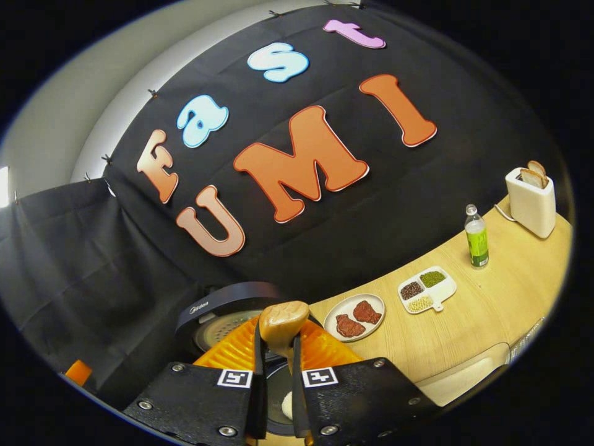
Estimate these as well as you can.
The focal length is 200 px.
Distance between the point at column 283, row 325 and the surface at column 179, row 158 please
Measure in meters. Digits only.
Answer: 0.842
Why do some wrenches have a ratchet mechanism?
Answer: It lets you keep turning a nut or bolt without lifting the wrench off and repositioning it each time.
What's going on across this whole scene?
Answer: A wide fisheye view looks past a gripper with orange fingers towards a curved wooden table. On the table are a plate of brown food, a divided white dish, a bottle with a green label and a white toaster with bread in it. Behind it all hangs a black cloth with letters spelling "Fast UMI".
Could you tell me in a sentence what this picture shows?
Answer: A gripper holds a light brown object above a wooden table set with food and kitchen items, in front of a black curtain decorated with large colourful letters.
